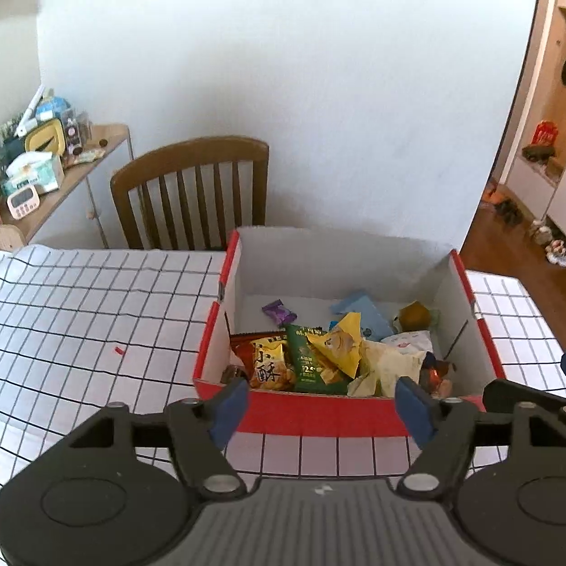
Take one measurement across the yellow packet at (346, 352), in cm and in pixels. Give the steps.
Physical span ≈ 4.7 cm
Opposite edges: (334, 327), (356, 371)
Apparent span = √((356 - 334)² + (371 - 327)²) = 49 px
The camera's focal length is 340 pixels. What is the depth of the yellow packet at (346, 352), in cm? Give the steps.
Depth = focal length × physical span / apparent span = 340 × 4.7 / 49 = 32.6 cm
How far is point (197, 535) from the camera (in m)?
0.044
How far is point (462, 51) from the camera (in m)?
0.768
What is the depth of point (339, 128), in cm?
97.1
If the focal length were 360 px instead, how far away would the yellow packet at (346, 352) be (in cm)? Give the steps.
Depth = focal length × physical span / apparent span = 360 × 4.7 / 49 = 34.5 cm
